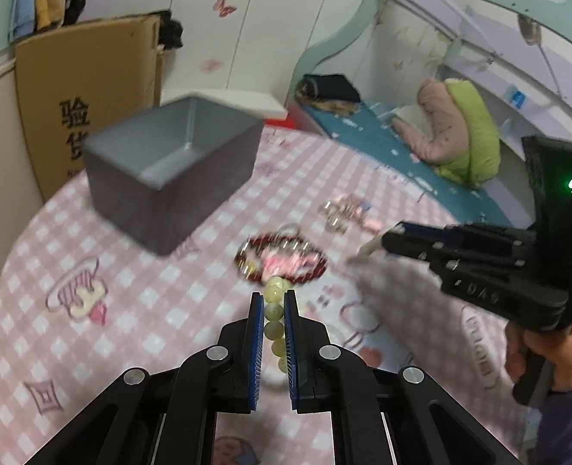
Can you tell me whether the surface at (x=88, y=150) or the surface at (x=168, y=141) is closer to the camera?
surface at (x=88, y=150)
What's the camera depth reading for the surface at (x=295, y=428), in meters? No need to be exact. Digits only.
0.13
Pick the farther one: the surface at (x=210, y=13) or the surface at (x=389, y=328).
surface at (x=210, y=13)
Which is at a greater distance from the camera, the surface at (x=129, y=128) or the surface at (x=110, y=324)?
surface at (x=129, y=128)
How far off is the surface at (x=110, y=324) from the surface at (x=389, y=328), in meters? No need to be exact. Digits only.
0.21
